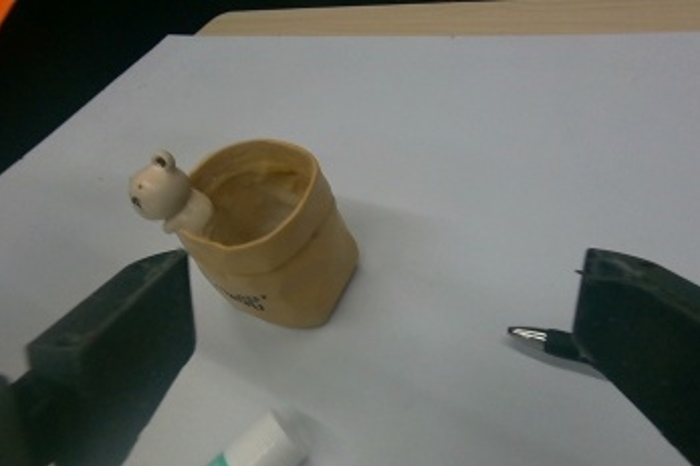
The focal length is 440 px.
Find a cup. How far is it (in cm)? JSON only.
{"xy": [269, 243], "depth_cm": 18.0}
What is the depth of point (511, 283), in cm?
21.6
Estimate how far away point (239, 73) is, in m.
0.45
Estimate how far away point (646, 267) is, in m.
0.08
